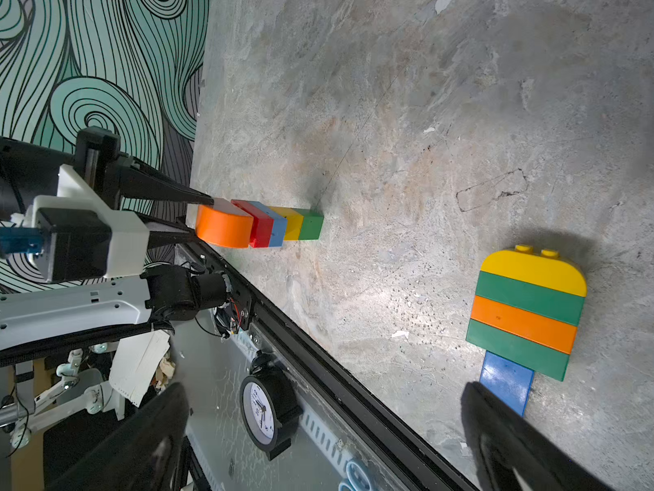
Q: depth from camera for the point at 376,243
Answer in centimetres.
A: 32.8
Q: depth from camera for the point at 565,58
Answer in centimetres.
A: 21.3
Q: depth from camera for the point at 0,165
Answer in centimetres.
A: 17.8
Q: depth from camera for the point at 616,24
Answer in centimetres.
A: 19.5
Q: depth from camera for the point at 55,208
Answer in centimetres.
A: 14.7
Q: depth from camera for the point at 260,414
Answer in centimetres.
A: 43.0
